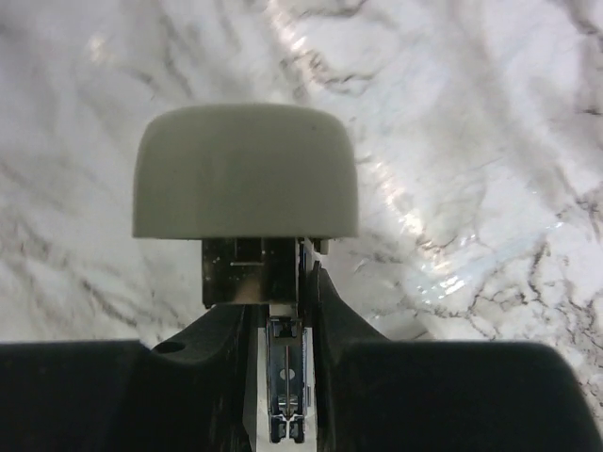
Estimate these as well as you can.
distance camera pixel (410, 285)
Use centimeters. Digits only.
16.8
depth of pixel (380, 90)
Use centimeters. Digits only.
14.4
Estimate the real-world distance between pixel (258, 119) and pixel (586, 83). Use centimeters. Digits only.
14.8
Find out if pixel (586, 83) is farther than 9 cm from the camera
Yes.
